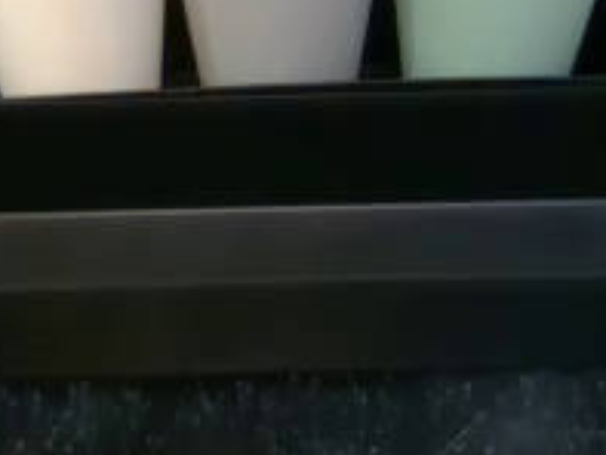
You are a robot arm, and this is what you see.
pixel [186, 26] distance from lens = 39 cm.
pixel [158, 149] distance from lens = 35 cm.
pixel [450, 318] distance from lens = 29 cm.
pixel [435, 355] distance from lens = 30 cm.
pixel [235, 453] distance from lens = 28 cm.
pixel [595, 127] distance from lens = 35 cm.
